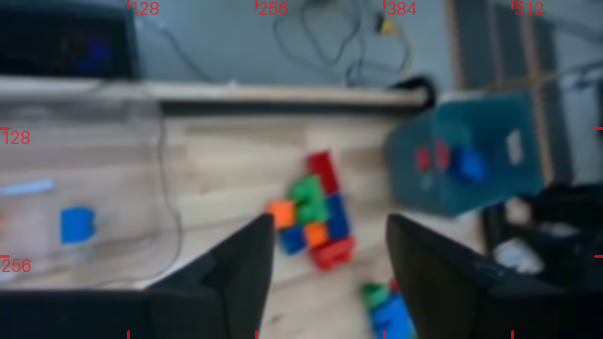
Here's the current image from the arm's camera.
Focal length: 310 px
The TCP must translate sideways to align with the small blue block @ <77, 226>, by 22.7 cm to the left.
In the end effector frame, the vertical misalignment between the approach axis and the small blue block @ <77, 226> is 9.2 cm down.
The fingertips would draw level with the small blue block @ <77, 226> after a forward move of 15.6 cm.
